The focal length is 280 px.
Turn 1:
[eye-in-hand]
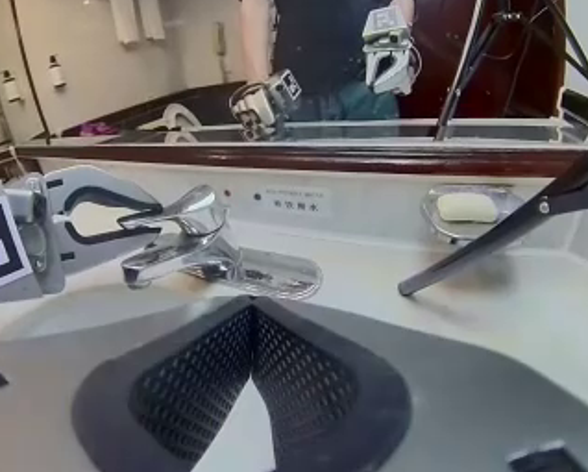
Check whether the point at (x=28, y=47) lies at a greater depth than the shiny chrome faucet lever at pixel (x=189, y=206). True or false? true
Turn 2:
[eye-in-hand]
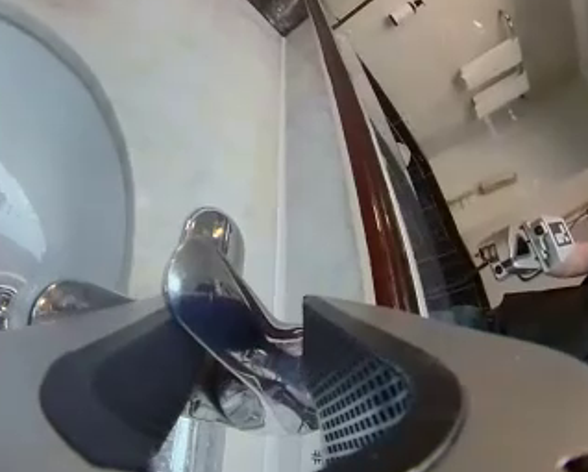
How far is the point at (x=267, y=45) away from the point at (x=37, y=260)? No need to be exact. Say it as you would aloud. sixty centimetres
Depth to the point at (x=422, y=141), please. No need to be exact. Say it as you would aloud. one hundred sixty-three centimetres
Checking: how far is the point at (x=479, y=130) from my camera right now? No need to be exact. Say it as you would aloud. one hundred fifty centimetres
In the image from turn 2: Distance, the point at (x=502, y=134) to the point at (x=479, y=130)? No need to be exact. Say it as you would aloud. fourteen centimetres
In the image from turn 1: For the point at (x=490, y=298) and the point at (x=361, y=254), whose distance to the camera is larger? the point at (x=361, y=254)
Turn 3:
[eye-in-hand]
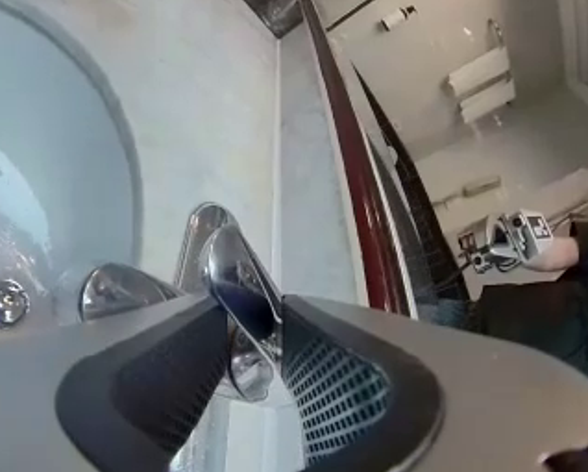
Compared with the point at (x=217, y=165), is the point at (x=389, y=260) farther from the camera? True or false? false
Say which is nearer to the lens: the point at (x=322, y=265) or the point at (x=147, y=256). the point at (x=147, y=256)
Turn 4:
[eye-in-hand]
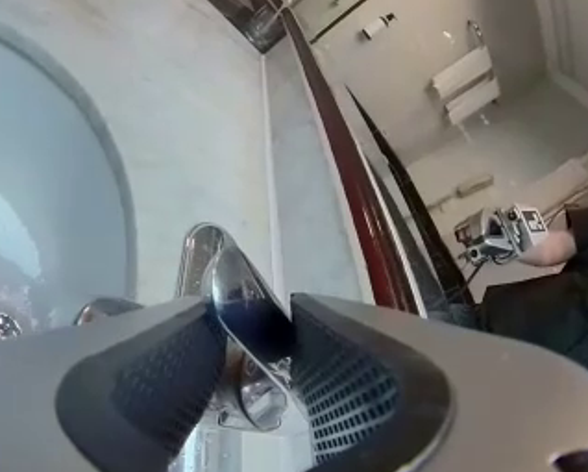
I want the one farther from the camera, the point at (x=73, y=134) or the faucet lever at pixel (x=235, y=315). the point at (x=73, y=134)
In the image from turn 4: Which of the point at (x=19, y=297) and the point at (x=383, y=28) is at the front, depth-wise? the point at (x=19, y=297)
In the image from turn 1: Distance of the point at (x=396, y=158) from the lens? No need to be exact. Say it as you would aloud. thirty centimetres
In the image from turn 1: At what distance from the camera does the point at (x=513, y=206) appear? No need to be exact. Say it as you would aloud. twenty-four centimetres
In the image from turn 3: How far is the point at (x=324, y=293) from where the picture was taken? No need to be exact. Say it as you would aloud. twenty-seven centimetres
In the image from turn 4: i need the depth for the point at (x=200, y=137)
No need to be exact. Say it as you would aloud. thirty centimetres
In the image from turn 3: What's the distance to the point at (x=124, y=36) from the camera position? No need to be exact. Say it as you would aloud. twenty-one centimetres
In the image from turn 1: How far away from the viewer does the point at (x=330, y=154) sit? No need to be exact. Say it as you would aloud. thirty-two centimetres
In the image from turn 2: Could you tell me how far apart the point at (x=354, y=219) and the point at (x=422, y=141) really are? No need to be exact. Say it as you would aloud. one hundred sixty-four centimetres
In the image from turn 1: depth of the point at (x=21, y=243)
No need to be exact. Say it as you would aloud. fifteen centimetres
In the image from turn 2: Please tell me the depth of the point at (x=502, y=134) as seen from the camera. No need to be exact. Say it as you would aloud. one hundred forty-four centimetres
